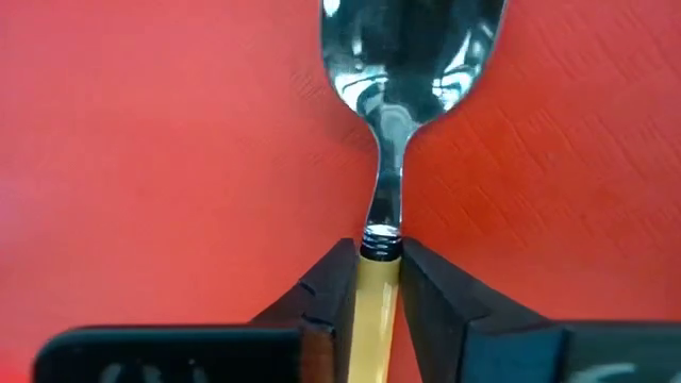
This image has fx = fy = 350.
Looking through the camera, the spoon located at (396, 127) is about 9.1 centimetres away.
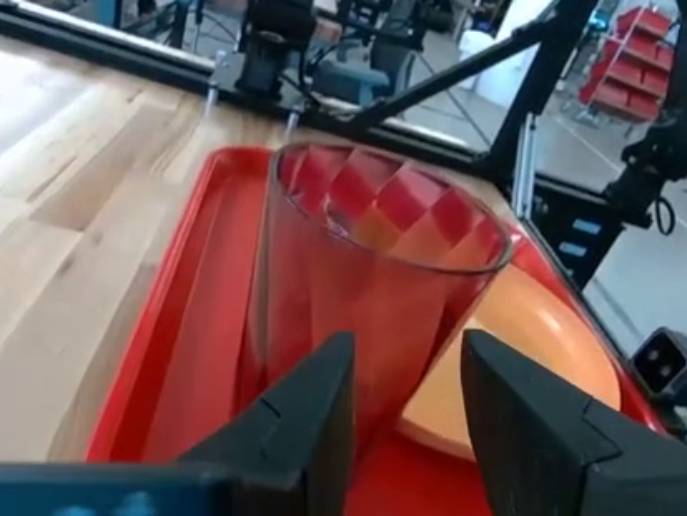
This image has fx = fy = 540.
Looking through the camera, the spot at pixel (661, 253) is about 334.0 centimetres away.
